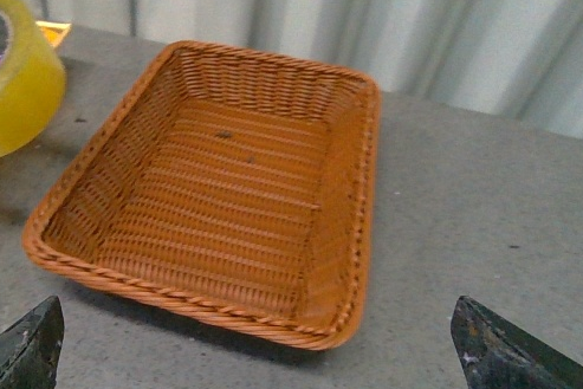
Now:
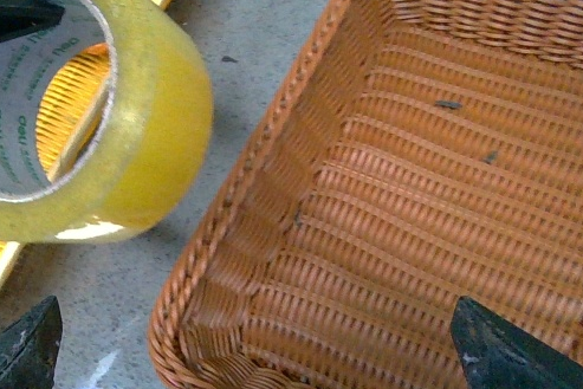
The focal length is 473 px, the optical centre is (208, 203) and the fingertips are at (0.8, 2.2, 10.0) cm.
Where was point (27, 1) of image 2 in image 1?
out of view
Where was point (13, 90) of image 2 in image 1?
out of view
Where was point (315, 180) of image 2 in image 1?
[141, 177]
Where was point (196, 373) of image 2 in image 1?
[58, 252]
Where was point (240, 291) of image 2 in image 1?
[90, 235]
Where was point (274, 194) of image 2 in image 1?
[112, 175]
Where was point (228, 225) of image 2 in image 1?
[79, 179]
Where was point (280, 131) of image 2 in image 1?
[114, 134]
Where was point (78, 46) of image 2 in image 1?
out of view
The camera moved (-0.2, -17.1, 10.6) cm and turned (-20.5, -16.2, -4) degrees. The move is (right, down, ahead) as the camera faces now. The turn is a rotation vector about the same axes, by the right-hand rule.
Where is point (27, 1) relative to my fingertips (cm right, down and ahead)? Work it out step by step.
Same point in image 1: out of view, so can't triangulate
Depth ≈ 17.7 cm
Right of the camera = (x - centre x) × depth / focal length = (27 - 208) × 17.7 / 473 = -6.8 cm
Down from the camera = (y - centre y) × depth / focal length = (1 - 203) × 17.7 / 473 = -7.6 cm
From the fingertips = (right, down, depth) - fingertips = (-6.8, -7.6, 17.7) - (0.8, 2.2, 10.0) = (-7.6, -9.8, 7.7) cm
Between the fingers? no
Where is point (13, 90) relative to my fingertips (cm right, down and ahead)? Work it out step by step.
Same point in image 1: out of view, so can't triangulate
Depth ≈ 21.5 cm
Right of the camera = (x - centre x) × depth / focal length = (13 - 208) × 21.5 / 473 = -8.9 cm
Down from the camera = (y - centre y) × depth / focal length = (90 - 203) × 21.5 / 473 = -5.1 cm
From the fingertips = (right, down, depth) - fingertips = (-8.9, -5.1, 21.5) - (0.8, 2.2, 10.0) = (-9.7, -7.3, 11.5) cm
Between the fingers? no
